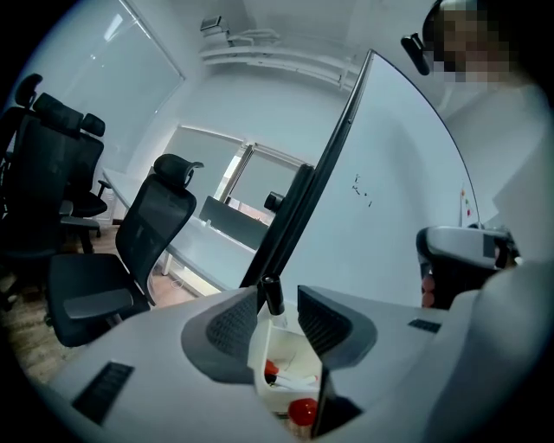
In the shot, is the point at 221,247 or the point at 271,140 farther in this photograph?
the point at 271,140

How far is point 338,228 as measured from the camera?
166mm

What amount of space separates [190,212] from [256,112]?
141.9 centimetres

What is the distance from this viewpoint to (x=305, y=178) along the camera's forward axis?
0.147m

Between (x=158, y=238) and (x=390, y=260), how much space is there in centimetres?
74.4

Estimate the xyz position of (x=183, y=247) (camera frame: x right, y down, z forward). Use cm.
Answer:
(-46.8, 12.5, 55.6)

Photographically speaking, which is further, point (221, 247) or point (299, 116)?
point (299, 116)

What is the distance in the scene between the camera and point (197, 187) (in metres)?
1.335

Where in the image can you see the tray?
(260, 356)

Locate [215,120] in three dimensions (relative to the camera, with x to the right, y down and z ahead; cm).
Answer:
(-76.6, -124.9, 128.3)

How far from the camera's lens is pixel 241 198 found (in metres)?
1.342

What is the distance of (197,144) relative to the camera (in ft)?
4.440

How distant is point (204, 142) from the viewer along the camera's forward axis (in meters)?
1.347

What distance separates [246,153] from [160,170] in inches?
38.70

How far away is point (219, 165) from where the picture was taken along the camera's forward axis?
52.48 inches

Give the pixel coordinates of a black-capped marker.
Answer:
(270, 296)

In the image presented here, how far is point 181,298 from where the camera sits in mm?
972

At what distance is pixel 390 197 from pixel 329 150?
0.130 meters

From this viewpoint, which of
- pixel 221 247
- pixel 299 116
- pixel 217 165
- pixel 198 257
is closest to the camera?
pixel 198 257
